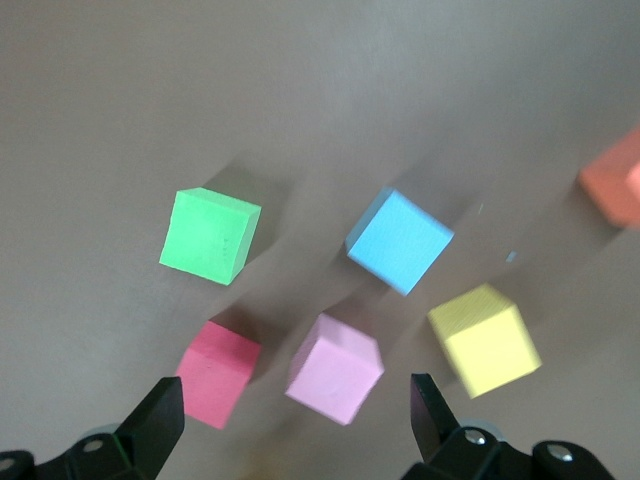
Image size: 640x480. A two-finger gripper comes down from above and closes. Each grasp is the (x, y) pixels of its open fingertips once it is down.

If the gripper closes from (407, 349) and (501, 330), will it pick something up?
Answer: No

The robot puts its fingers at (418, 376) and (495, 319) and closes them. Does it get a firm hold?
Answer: No

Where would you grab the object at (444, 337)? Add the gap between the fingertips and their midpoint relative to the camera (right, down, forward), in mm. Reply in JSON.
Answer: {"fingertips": [[436, 357], [521, 317]], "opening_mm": 83, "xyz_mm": [141, 87, 348]}

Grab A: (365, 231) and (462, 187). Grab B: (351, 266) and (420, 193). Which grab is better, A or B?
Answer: B

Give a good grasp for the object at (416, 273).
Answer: [[366, 277], [421, 194]]

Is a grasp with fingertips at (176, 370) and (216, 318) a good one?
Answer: Yes

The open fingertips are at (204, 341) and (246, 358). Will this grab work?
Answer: No

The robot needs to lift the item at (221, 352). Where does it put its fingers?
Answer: [[175, 352], [252, 389]]

